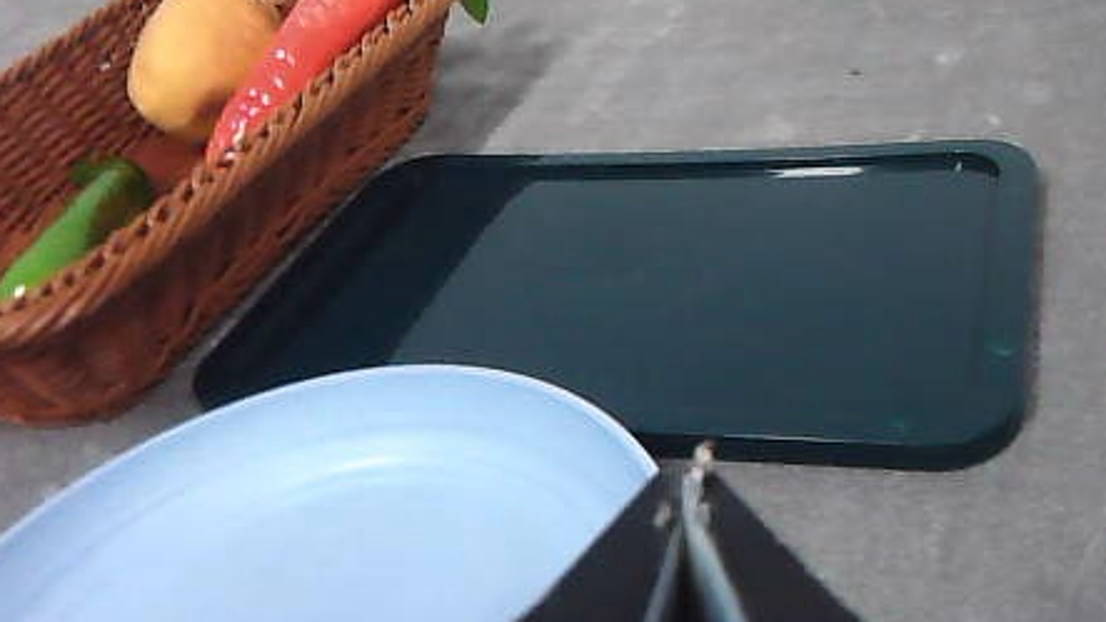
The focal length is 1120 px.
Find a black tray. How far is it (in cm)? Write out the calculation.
Position in the image: (795, 306)
Edges: (258, 304), (1032, 304)
Size in pixels = 1032 − 258 = 774 px
Real size ≈ 26.6 cm
Distance from the camera = focal length × real size / size in pixels = 1120 × 26.6 / 774 = 38.5 cm
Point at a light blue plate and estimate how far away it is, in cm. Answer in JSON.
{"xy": [305, 550], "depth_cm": 29.7}
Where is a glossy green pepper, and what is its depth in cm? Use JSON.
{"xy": [118, 188], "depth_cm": 43.7}
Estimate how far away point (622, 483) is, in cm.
27.5
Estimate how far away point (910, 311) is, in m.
0.341
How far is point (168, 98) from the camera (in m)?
0.478
